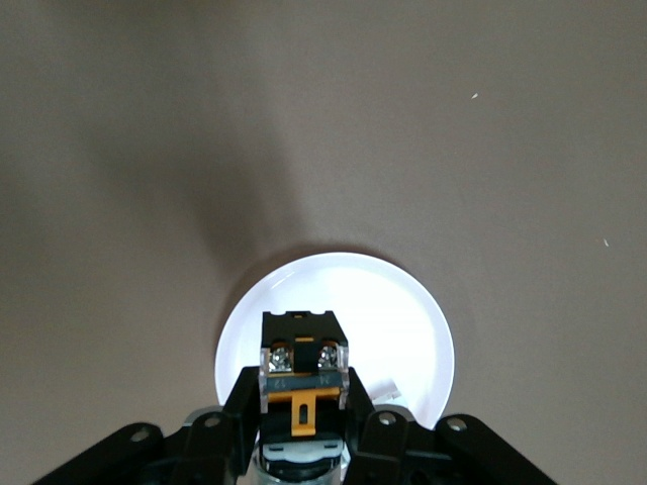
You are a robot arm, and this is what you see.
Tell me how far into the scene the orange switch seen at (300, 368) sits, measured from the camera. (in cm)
12.6 cm.
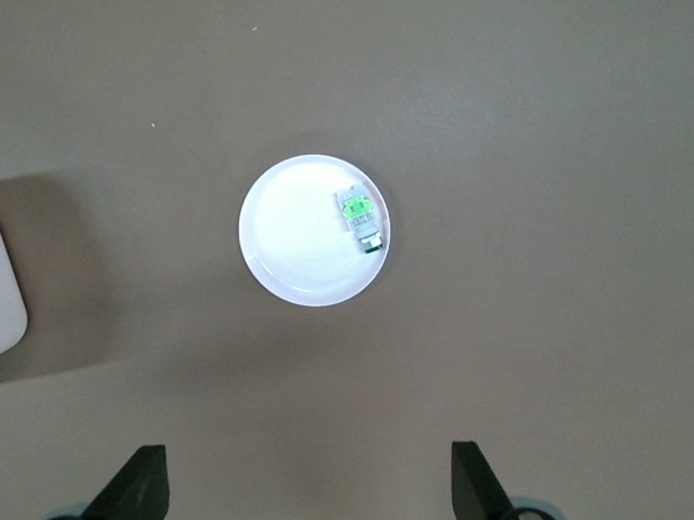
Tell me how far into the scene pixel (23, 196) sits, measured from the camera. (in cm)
60.3 cm.
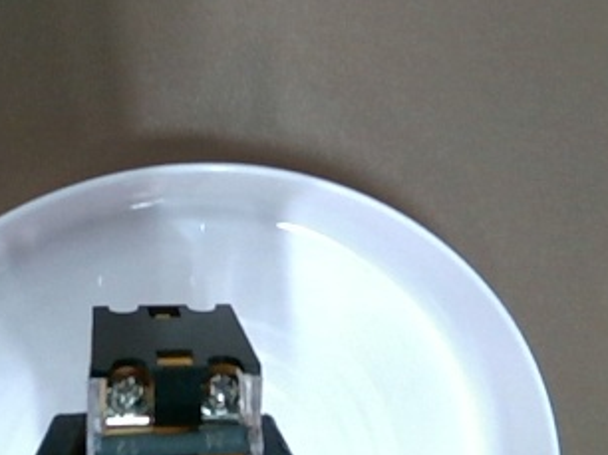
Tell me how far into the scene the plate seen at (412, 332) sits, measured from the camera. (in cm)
20.0 cm.
